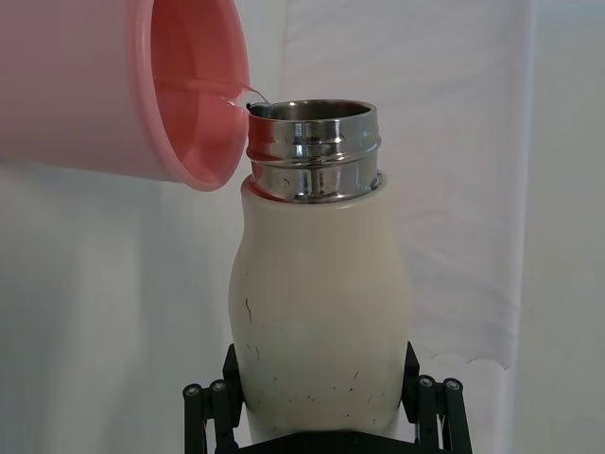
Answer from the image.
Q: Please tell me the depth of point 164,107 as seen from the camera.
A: 13.8 centimetres
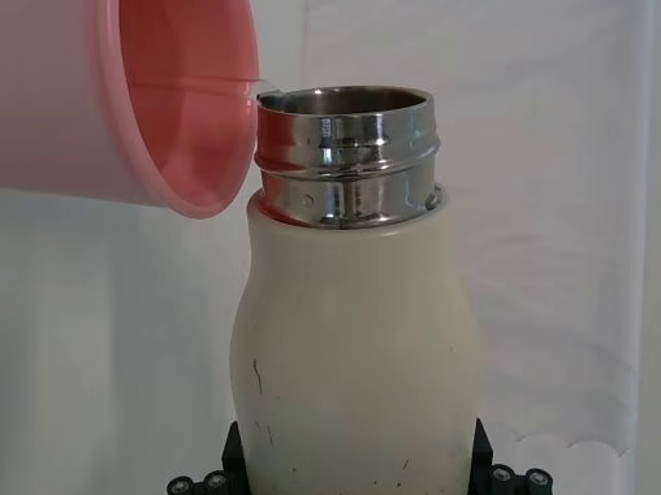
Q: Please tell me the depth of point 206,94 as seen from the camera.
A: 13.9 centimetres
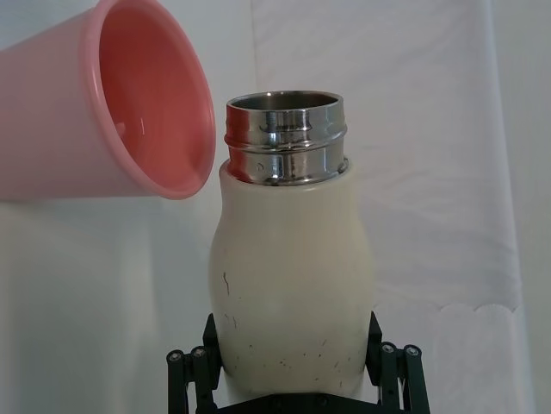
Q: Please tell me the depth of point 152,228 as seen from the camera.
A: 22.9 centimetres
